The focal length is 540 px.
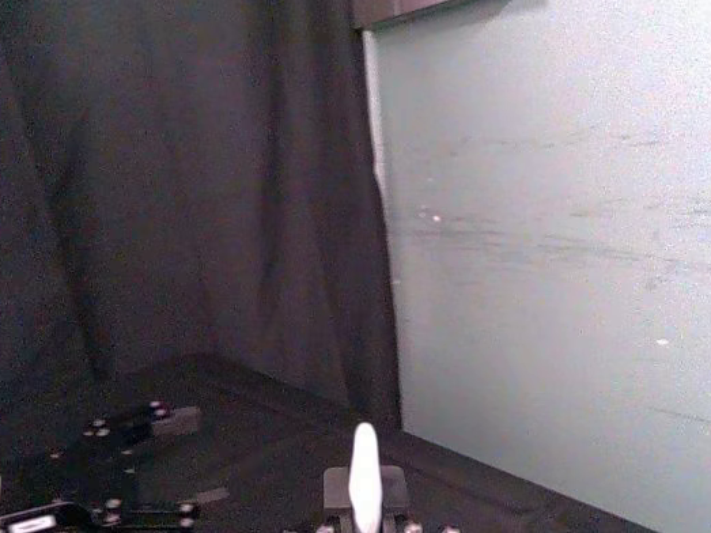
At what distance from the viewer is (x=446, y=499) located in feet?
1.497

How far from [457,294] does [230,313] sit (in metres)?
0.365

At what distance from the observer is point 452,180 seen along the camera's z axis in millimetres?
813

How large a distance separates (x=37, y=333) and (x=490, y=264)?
2.091ft

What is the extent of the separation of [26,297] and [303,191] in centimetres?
42.4

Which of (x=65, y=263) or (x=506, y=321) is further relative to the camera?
(x=506, y=321)

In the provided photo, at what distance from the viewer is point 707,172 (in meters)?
0.598

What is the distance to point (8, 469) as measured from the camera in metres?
0.313

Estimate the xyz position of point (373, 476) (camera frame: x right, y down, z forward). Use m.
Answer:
(0.005, 0.056, 0.142)

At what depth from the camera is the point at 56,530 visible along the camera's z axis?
0.303 meters

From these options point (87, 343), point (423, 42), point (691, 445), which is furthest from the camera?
point (423, 42)

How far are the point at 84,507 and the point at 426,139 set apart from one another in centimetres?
67.9

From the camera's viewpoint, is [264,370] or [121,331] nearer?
[121,331]

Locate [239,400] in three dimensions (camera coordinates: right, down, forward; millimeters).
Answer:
(-147, 171, 670)

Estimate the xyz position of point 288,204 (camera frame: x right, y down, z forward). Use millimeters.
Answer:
(-107, -99, 857)

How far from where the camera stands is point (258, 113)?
2.636 ft

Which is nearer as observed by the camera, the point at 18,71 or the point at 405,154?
the point at 18,71

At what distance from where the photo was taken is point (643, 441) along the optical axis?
2.315ft

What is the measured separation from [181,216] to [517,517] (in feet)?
1.952

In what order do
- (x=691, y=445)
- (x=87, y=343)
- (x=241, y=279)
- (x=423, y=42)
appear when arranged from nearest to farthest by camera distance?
(x=691, y=445), (x=87, y=343), (x=423, y=42), (x=241, y=279)

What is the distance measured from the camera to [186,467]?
0.541 meters

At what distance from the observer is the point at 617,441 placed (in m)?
0.729

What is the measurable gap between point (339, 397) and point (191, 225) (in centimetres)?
39.9
